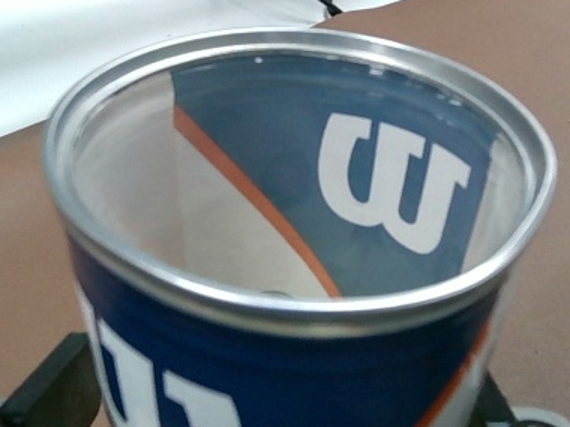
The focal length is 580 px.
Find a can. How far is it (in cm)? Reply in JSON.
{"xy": [287, 385], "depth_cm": 8.5}
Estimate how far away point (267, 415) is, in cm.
8.8
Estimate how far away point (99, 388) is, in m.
0.150
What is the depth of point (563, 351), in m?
0.308
